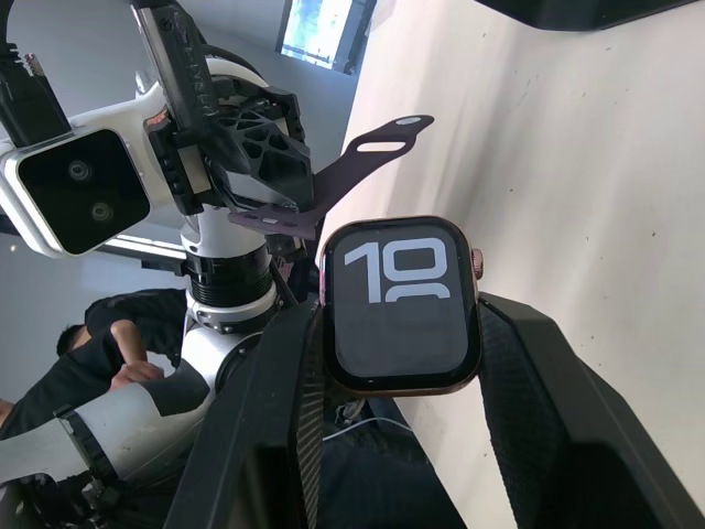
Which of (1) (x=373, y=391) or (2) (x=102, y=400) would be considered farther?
(2) (x=102, y=400)

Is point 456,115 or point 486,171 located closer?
point 486,171

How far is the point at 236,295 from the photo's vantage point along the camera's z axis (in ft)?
1.002

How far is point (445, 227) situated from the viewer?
4.03 inches

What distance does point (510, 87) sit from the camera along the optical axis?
0.878 ft

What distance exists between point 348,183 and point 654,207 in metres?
0.116

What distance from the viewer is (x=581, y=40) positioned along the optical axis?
0.215 m

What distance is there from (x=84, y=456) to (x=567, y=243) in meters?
0.306

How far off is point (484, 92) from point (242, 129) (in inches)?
8.30

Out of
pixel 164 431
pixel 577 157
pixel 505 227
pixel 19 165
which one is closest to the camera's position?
pixel 19 165

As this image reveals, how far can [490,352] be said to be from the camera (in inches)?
3.45

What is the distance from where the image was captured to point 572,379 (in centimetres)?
6.3

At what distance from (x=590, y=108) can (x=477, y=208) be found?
0.298ft

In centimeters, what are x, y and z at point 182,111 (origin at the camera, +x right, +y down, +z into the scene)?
(-6.1, -5.5, 15.5)

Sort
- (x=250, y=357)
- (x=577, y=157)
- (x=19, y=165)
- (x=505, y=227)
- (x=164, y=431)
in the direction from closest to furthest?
(x=250, y=357) < (x=19, y=165) < (x=577, y=157) < (x=505, y=227) < (x=164, y=431)

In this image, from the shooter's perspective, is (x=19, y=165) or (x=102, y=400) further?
(x=102, y=400)

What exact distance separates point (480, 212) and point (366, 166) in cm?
15.0

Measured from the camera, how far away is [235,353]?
320 mm

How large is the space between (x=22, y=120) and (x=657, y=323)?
0.231 m

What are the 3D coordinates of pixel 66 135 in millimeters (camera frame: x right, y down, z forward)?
(-106, -48, 158)

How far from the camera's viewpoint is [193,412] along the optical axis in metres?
0.320

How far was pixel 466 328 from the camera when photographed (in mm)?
90

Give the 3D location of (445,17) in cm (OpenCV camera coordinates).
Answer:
(8.5, -22.6, 39.2)
